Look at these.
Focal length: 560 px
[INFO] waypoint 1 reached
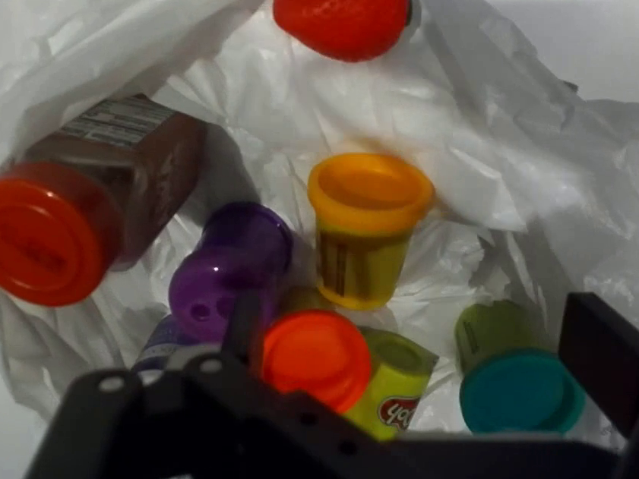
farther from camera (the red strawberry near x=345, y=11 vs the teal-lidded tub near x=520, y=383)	teal-lidded tub
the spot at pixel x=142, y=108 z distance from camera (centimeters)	21.7
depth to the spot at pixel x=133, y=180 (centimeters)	18.3
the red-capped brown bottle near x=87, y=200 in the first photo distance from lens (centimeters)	16.3
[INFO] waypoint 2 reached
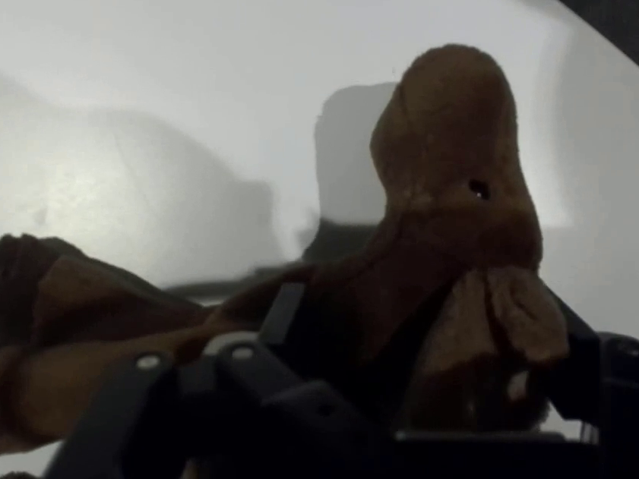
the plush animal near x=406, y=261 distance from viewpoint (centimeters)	13.7
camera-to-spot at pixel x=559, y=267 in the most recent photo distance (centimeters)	19.7
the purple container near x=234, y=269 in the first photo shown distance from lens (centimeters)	22.4
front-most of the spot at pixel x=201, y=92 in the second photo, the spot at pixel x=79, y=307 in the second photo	spot at pixel x=79, y=307 in the second photo
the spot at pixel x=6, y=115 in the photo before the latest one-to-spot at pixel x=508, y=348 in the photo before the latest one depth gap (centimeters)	6.4
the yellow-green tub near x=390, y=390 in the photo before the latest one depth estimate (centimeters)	27.0
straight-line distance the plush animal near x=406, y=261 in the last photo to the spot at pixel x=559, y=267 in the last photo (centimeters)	8.7
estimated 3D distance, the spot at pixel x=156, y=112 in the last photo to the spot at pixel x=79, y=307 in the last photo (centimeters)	6.8
